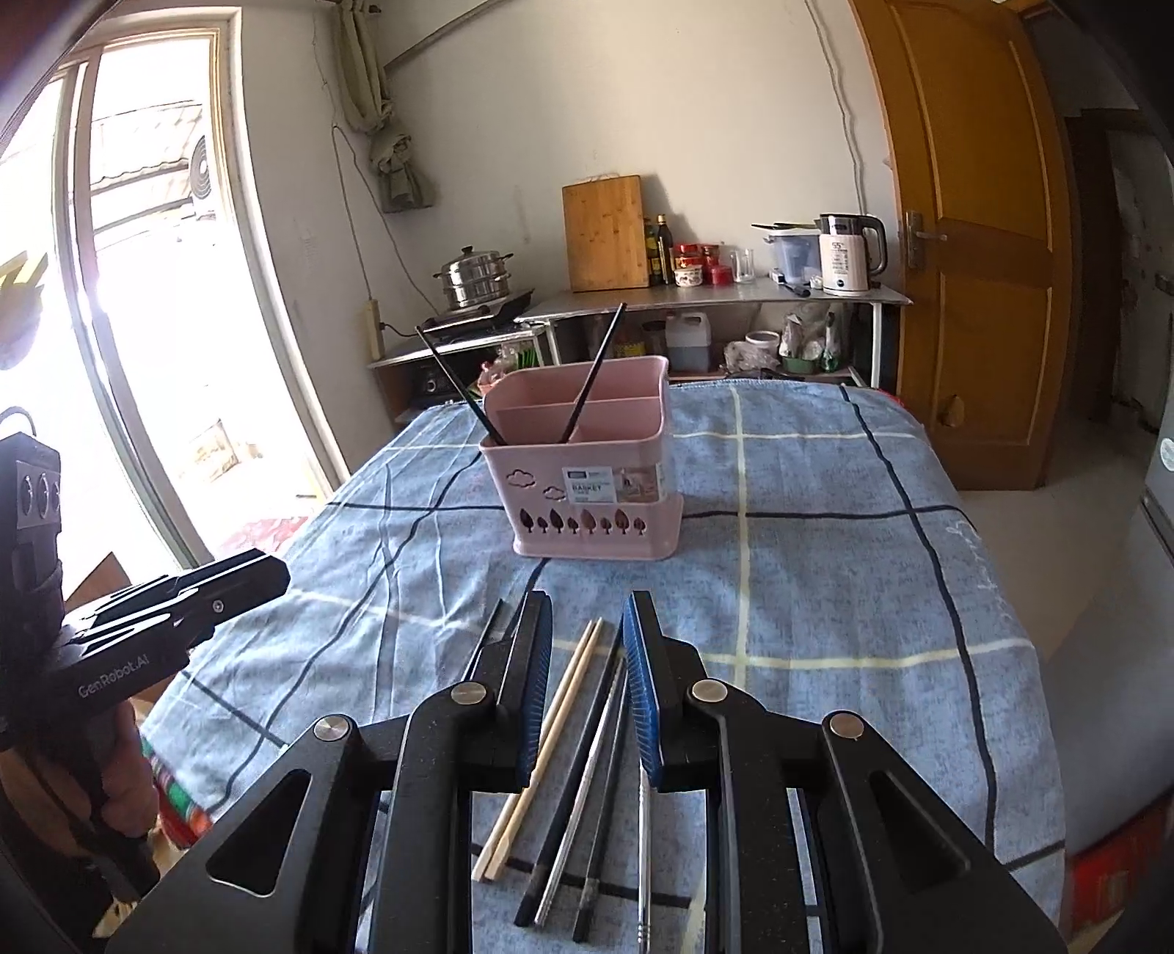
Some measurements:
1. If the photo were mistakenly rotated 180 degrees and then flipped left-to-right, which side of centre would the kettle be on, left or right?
right
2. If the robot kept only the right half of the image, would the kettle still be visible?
yes
